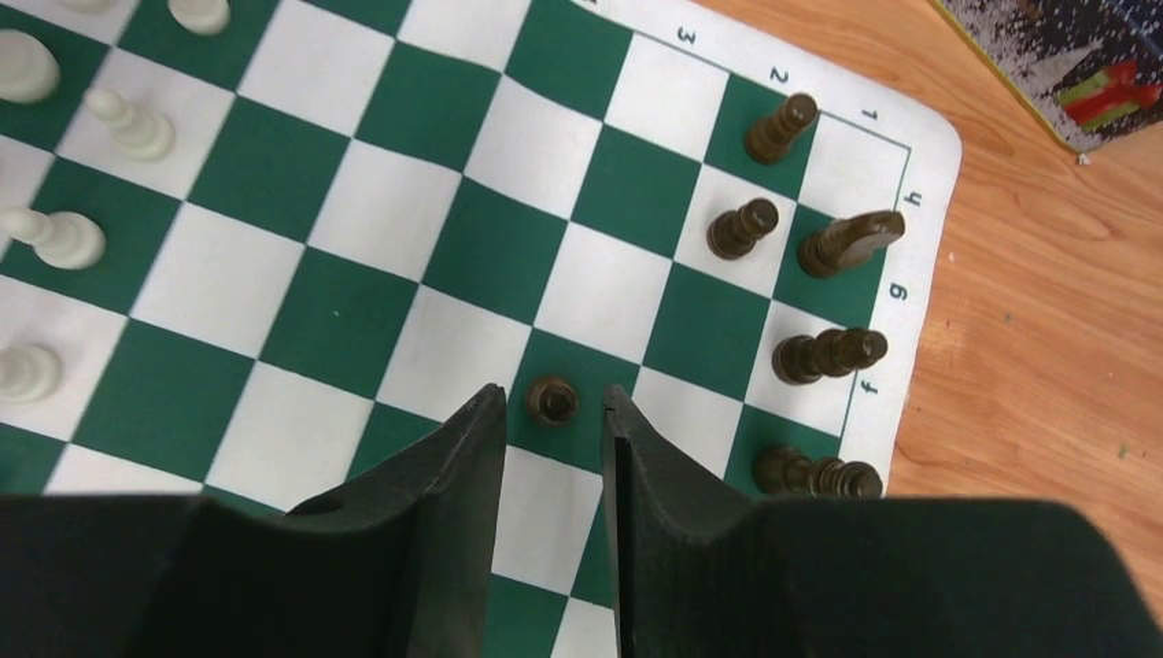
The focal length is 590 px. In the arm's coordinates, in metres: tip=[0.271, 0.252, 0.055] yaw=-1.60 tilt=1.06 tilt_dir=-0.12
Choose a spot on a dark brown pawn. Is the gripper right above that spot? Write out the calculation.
Dark brown pawn: pixel (749, 222)
Going straight down, the gripper lands at: (541, 408)
Error right in the picture ≈ 0.060 m
Error up in the picture ≈ 0.055 m
Picture right, in the arm's axes = (cos(yaw), sin(yaw)) = (cos(-1.60), sin(-1.60)) = (-0.029, -1.000)
Picture up, in the arm's axes = (-sin(yaw), cos(yaw)) = (1.000, -0.029)
Move = error right × picture right + error up × picture up = 0.060 × (-0.029, -1.000) + 0.055 × (1.000, -0.029) = (0.053, -0.062) m
Target = tip + move = (0.271, 0.252) + (0.053, -0.062) = (0.324, 0.190) m
Length of the move = √(0.053² + (-0.062)²) = 0.082 m
Lined up (within 0.02 m)? 0.082 ≥ 0.02, so no
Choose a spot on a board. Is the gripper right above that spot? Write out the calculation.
Board: pixel (409, 232)
Going straight down, the gripper lands at: (541, 408)
Error right in the picture ≈ -0.042 m
Error up in the picture ≈ 0.055 m
Picture right, in the arm's axes = (cos(yaw), sin(yaw)) = (cos(-1.60), sin(-1.60)) = (-0.029, -1.000)
Picture up, in the arm's axes = (-sin(yaw), cos(yaw)) = (1.000, -0.029)
Move = error right × picture right + error up × picture up = -0.042 × (-0.029, -1.000) + 0.055 × (1.000, -0.029) = (0.056, 0.040) m
Target = tip + move = (0.271, 0.252) + (0.056, 0.040) = (0.327, 0.292) m
Length of the move = √(0.056² + 0.040²) = 0.069 m
Lined up (within 0.02 m)? 0.069 ≥ 0.02, so no
